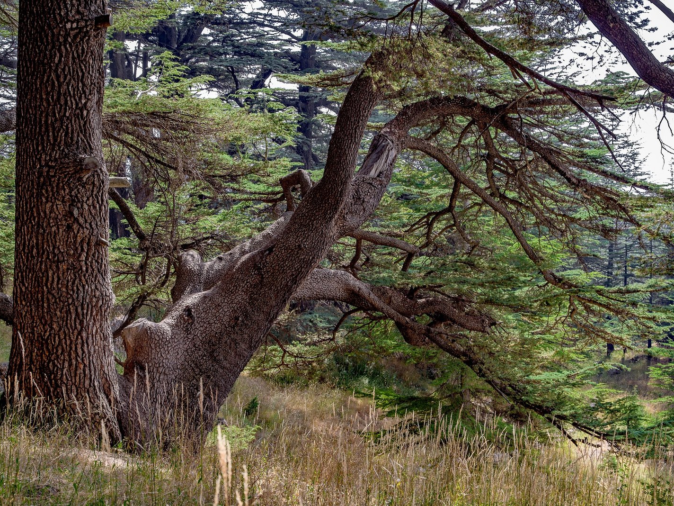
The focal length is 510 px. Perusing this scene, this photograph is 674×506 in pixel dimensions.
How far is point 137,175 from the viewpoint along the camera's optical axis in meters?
10.3

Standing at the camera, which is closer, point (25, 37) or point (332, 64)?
point (25, 37)

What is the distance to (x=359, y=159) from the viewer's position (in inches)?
817

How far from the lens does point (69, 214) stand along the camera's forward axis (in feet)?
13.0

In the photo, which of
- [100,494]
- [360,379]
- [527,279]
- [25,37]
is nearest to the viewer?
[100,494]

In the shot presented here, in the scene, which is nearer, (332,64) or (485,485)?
(485,485)

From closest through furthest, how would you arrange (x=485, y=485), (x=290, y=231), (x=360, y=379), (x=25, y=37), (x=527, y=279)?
(x=485, y=485), (x=25, y=37), (x=290, y=231), (x=527, y=279), (x=360, y=379)

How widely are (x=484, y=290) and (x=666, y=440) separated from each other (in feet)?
8.36

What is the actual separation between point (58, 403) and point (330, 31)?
3.79 metres

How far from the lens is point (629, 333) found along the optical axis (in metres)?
6.47

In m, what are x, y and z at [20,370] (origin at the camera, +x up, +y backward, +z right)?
(-0.93, -3.99, -2.51)

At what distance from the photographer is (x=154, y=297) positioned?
7.72 metres

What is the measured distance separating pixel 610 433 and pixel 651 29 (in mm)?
4510

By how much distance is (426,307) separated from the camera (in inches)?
274

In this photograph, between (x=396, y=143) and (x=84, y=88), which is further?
(x=396, y=143)

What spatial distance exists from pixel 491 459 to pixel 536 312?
10.7 feet

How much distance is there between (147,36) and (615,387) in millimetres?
25028

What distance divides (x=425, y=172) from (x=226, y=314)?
311 inches

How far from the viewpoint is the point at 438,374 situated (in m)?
14.3

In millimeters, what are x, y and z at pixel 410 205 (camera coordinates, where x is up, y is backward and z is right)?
(899, -9733, 1389)

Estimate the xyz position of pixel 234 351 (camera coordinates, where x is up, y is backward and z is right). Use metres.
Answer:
(-1.03, -5.30, -1.07)

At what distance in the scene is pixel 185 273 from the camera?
614cm

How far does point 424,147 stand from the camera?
6642 mm
